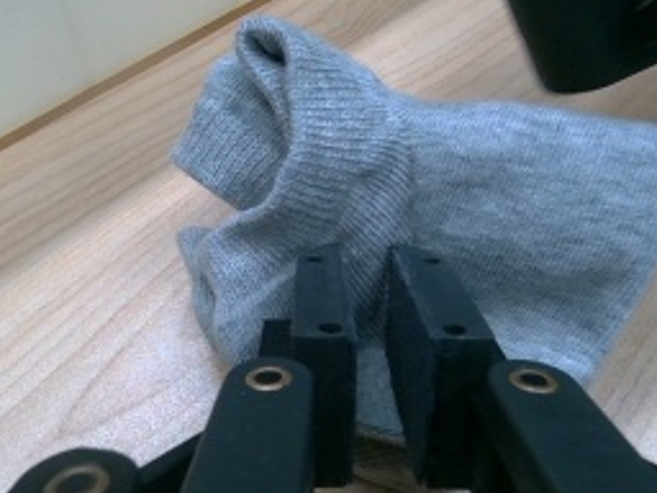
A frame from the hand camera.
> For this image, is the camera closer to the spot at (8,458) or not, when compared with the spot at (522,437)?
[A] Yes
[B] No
B
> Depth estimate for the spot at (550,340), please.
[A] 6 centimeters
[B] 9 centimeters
B
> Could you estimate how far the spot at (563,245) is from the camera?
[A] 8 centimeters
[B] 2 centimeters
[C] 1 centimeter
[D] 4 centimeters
A
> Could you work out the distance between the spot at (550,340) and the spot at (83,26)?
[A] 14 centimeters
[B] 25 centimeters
A
